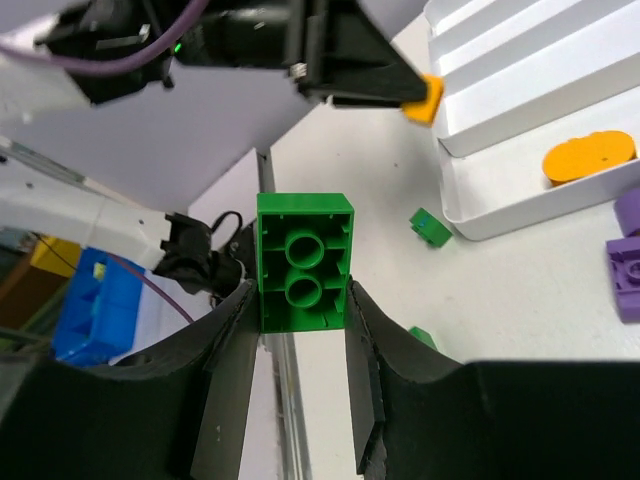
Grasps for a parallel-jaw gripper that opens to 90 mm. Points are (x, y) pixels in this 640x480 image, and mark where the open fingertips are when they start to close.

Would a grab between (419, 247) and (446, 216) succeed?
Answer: Yes

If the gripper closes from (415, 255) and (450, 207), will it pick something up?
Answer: No

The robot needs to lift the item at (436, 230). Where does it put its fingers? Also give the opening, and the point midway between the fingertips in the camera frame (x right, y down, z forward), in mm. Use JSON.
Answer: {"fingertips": [[433, 212], [435, 253]], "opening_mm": 50, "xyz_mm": [120, -14, 413]}

